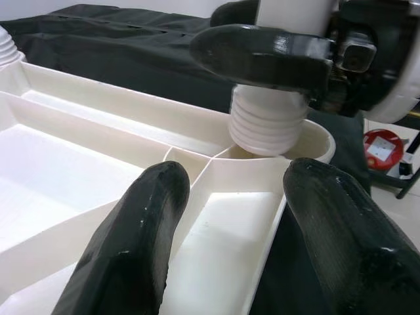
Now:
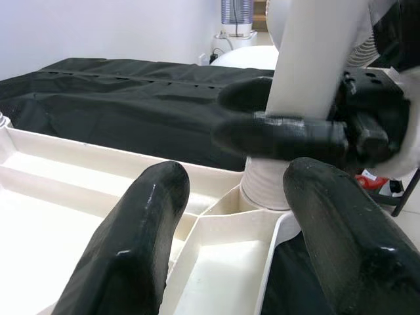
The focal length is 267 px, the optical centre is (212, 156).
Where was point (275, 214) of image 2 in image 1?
hidden
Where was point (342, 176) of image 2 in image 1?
on the gripper
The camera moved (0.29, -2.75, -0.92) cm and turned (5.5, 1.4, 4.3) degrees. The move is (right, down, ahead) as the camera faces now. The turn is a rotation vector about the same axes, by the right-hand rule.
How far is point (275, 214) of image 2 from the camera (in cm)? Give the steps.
Match in image 1: hidden, so can't triangulate
Depth ≈ 17.7 cm
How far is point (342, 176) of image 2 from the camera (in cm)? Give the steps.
Match in image 1: it moves with the camera, so can't triangulate
Depth ≈ 7.7 cm
